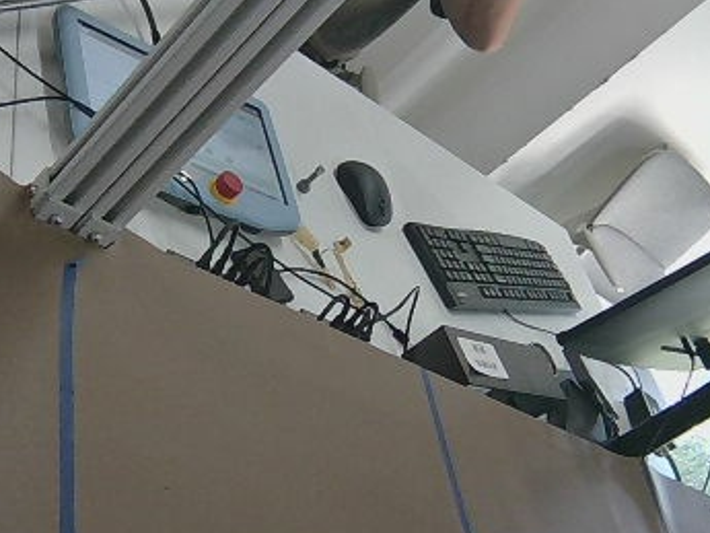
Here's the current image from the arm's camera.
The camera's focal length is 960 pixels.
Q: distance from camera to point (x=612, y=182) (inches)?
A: About 107.1 in.
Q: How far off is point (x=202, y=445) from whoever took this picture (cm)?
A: 65.1 cm or so.
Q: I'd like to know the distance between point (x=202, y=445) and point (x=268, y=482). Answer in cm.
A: I get 6.0 cm.
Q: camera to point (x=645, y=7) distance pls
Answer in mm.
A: I'd say 2380 mm.
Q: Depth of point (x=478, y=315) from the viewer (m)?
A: It's 1.371 m away.
